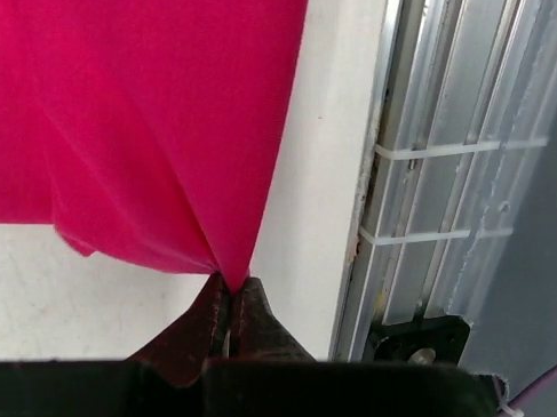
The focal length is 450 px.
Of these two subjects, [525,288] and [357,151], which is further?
[525,288]

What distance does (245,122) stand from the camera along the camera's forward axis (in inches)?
5.30

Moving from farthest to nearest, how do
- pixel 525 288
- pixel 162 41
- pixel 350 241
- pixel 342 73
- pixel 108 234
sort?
pixel 525 288, pixel 350 241, pixel 342 73, pixel 108 234, pixel 162 41

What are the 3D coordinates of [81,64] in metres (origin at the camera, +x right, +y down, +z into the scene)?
(-0.062, -0.045, 0.141)

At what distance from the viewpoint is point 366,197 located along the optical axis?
228mm

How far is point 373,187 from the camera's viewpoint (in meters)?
0.228

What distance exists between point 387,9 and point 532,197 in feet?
0.479

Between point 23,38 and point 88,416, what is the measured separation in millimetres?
151

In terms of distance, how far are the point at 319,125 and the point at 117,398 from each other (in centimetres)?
17.5

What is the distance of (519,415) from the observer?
14.14 inches

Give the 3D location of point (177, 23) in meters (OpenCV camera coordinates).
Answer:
(-0.029, -0.053, 0.130)

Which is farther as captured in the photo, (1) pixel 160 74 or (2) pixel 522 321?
(2) pixel 522 321

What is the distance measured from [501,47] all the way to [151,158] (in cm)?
16.9

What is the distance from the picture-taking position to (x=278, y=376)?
34mm

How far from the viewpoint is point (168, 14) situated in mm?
130

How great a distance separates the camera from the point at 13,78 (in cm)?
15.1

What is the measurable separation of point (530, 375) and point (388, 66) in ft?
0.961

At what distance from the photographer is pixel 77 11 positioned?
136 millimetres

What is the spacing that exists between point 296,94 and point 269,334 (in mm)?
121

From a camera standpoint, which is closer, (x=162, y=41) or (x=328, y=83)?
(x=162, y=41)

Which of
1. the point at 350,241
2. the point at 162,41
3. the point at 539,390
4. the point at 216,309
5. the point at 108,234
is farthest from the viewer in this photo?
the point at 539,390

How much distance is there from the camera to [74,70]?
0.142m

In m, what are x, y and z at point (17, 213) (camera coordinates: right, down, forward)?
(-0.102, 0.002, 0.170)
